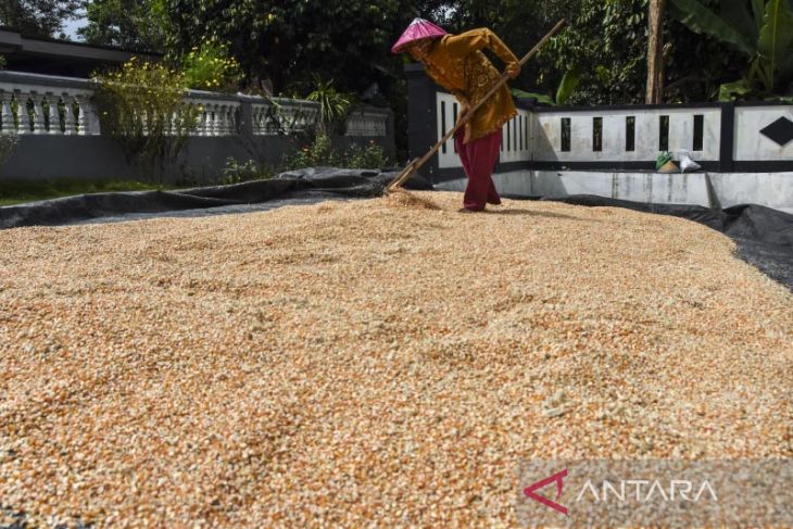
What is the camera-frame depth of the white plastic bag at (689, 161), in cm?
818.0
